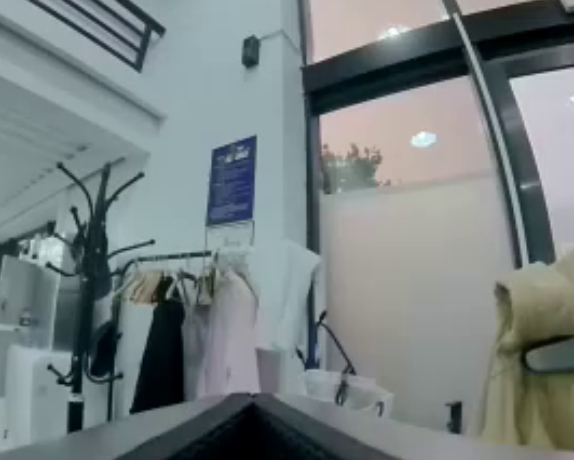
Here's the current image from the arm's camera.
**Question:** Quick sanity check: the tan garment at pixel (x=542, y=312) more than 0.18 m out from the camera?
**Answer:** yes

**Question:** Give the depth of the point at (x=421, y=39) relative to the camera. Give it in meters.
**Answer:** 1.56 m

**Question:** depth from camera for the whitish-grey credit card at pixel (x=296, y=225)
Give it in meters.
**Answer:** not visible

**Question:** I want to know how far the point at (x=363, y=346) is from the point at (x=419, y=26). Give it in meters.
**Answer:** 1.67 m

